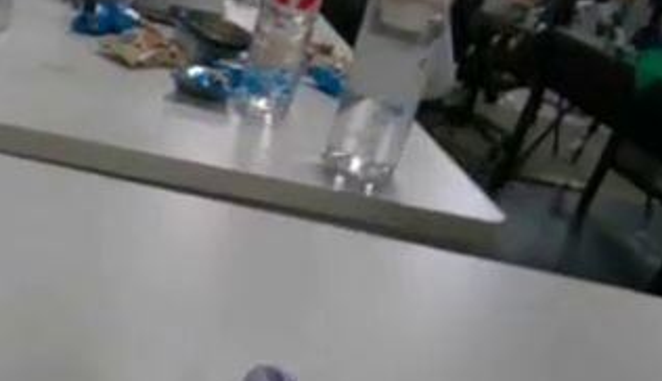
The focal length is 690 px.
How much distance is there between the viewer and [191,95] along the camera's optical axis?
2.341 ft

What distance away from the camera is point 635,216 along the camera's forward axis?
3.627 metres

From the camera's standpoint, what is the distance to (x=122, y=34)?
0.798 metres

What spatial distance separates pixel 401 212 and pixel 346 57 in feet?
1.988

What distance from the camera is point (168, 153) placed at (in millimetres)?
554

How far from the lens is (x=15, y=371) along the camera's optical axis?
27.9 cm

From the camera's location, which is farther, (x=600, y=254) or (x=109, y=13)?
(x=600, y=254)

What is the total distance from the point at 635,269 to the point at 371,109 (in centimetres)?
267.3

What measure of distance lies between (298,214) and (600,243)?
281.7 cm

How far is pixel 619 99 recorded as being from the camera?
2624 mm

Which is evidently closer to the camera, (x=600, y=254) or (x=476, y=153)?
(x=600, y=254)

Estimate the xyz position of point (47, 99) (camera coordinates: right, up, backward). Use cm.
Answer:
(-25.1, 8.1, -59.1)

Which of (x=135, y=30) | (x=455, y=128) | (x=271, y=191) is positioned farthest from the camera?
(x=455, y=128)

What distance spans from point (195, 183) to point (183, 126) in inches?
3.36

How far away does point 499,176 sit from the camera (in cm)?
337.4

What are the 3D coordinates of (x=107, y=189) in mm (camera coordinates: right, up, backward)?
(-153, 1, -459)

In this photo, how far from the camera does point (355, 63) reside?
620 mm

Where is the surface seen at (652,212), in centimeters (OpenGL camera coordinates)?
(161.6, -12.3, -376.9)

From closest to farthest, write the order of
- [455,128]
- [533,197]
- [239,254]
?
[239,254] → [533,197] → [455,128]

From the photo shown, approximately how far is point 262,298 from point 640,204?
3.807 m

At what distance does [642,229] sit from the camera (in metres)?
3.477

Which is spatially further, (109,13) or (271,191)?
(109,13)

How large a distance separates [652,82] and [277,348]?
2.414m
